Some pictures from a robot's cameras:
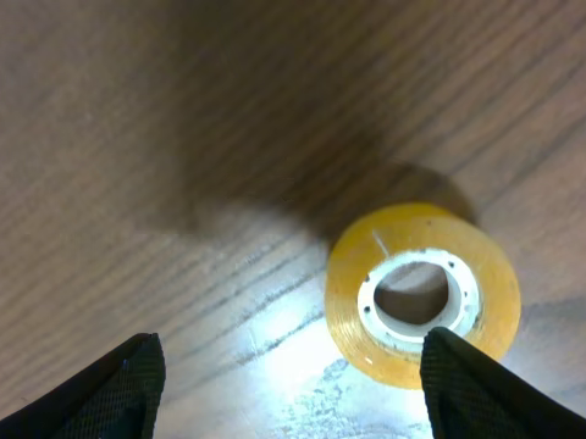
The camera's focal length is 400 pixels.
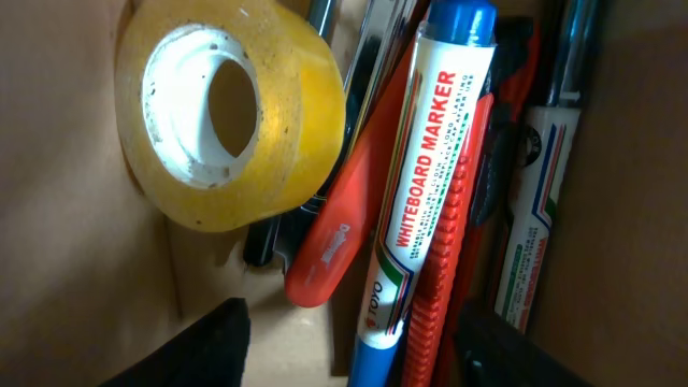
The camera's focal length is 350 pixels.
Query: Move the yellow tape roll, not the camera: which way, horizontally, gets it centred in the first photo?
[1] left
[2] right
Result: 1
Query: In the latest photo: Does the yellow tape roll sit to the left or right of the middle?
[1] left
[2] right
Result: 1
